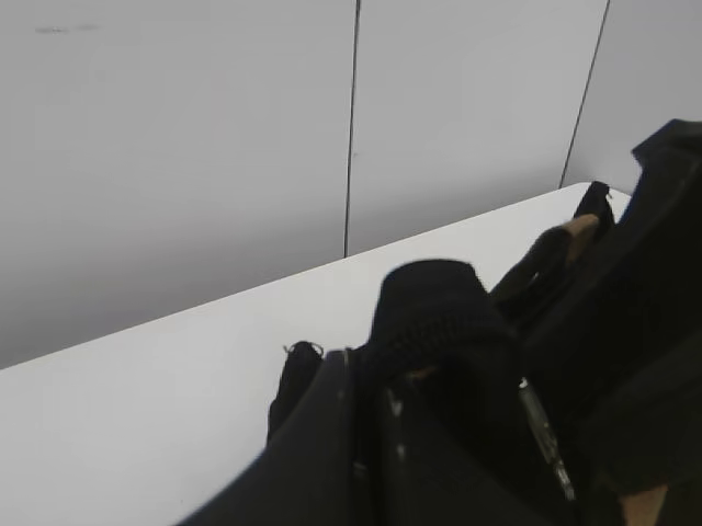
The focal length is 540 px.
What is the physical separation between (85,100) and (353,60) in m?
0.29

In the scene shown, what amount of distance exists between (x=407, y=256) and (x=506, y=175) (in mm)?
360

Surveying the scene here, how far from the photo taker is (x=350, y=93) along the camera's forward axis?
0.64 metres

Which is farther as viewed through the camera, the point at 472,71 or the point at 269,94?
the point at 472,71

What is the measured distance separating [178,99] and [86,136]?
9.0cm

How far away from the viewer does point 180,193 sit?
0.57 meters

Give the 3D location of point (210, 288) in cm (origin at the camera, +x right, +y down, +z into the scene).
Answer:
(-17.4, 4.9, 64.8)

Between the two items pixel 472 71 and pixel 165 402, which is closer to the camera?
pixel 165 402

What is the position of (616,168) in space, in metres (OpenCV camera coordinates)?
(0.466, -0.141, 0.964)

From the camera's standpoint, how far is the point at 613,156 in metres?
0.96

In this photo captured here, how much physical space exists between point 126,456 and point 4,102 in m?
0.30

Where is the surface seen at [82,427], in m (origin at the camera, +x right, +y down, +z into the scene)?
(-0.195, 0.129, 0.390)

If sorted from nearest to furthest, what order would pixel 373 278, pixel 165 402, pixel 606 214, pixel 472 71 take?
1. pixel 606 214
2. pixel 165 402
3. pixel 373 278
4. pixel 472 71

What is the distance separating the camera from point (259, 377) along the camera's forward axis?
1.452ft

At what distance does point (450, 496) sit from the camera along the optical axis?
2.67 inches

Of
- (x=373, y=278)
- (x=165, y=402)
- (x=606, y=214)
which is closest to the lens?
(x=606, y=214)

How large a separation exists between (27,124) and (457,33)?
510mm

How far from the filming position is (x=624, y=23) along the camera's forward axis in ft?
2.83

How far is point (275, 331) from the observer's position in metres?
0.49

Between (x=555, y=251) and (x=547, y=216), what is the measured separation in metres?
0.55

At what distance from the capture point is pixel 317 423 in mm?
86

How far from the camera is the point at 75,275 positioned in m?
0.54

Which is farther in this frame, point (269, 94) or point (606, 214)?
point (269, 94)
